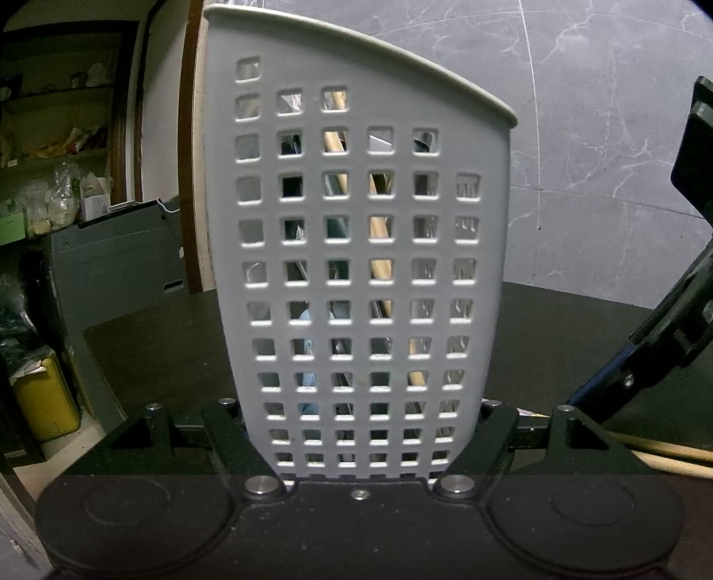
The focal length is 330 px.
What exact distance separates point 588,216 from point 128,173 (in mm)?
1921

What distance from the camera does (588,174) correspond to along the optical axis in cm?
36.9

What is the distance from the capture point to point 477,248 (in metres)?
0.077

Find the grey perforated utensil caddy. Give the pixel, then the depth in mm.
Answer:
[357, 250], 77 mm

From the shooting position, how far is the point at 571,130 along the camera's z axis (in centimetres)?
36.1

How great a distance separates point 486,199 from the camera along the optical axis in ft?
0.238

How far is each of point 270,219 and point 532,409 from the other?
0.549 feet

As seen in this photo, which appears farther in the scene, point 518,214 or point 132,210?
point 132,210

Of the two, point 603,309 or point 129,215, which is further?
point 129,215

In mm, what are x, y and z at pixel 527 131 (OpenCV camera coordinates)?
(255, -269, 402)

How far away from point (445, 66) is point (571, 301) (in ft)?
1.385

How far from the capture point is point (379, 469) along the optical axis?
4.20 inches

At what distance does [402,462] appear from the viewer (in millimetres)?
106

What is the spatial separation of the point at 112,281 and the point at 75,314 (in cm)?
15.5

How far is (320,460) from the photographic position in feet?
0.350

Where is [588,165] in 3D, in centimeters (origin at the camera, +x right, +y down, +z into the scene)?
(33.3, -21.0, 36.4)

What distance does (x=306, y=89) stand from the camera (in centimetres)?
6.2

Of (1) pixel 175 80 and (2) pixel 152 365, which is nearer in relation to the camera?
(2) pixel 152 365
